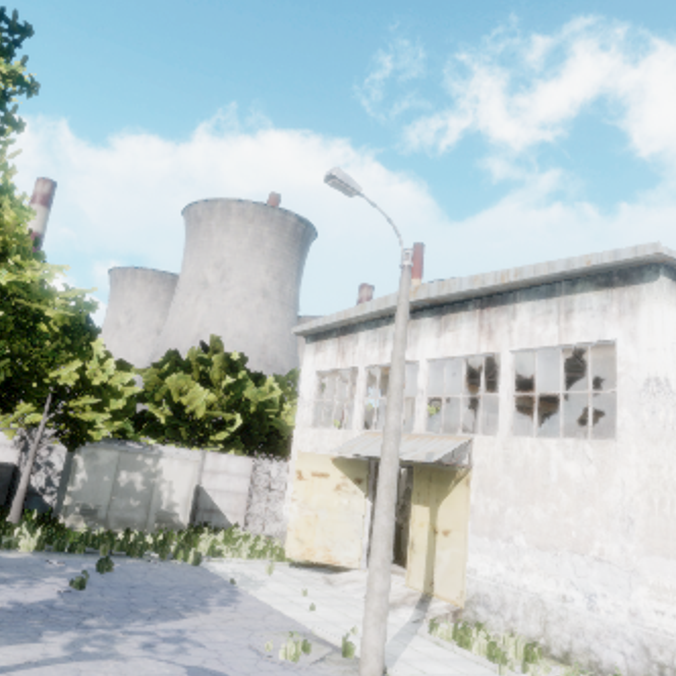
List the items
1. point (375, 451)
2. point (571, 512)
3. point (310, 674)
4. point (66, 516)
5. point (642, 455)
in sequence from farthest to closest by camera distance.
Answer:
point (66, 516)
point (375, 451)
point (571, 512)
point (642, 455)
point (310, 674)

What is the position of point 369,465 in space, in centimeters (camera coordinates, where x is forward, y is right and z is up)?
(2623, 112, -474)

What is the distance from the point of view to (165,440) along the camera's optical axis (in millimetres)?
35041

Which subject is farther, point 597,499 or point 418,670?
point 597,499

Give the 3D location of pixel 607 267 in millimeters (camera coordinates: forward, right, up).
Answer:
(18073, 7259, 2017)

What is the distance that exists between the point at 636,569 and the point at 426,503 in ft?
25.1

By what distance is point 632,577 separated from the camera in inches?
650

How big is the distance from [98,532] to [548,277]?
18679mm

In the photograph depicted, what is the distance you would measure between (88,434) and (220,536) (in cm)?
760

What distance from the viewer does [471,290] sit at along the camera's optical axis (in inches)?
871

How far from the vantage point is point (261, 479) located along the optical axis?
34.3 metres

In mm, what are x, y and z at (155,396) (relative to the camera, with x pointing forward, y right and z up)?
(33712, -9478, -2819)

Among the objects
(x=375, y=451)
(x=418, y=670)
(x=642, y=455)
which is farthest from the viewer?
(x=375, y=451)

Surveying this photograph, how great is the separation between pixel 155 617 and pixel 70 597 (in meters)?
2.35

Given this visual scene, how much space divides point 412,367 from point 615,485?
61.7 ft

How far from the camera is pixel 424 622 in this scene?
20.1m

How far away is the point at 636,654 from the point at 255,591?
33.6 ft

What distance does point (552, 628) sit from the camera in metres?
18.1

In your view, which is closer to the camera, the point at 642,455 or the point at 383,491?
the point at 383,491

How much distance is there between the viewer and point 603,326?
18.2 m

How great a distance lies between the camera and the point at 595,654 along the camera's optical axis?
1702 cm

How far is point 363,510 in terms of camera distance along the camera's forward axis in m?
25.9

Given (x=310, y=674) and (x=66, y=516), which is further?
(x=66, y=516)
